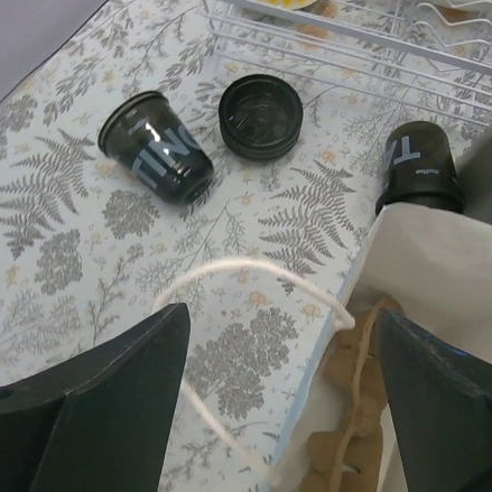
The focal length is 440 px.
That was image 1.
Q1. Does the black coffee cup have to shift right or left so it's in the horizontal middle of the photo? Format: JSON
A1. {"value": "right"}

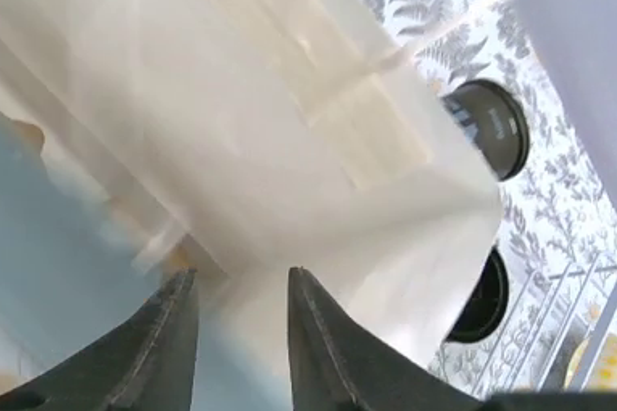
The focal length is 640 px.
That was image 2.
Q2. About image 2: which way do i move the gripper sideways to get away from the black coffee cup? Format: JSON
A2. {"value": "left"}

